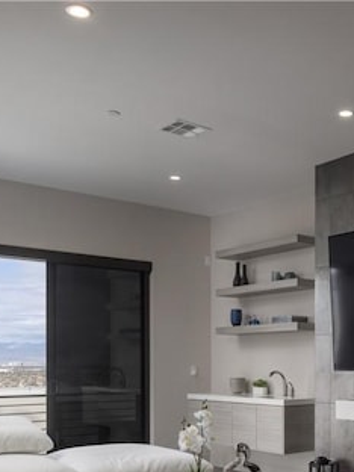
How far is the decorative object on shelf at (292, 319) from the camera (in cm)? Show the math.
Opposite edges: (270, 319), (309, 319)
Real size ≈ 38.5 cm
Size in the image = 309 − 270 = 39 px
Focal length ≈ 640 px
Distance from the camera = focal length × real size / size in the image = 640 × 38.5 / 39 = 631.8 cm
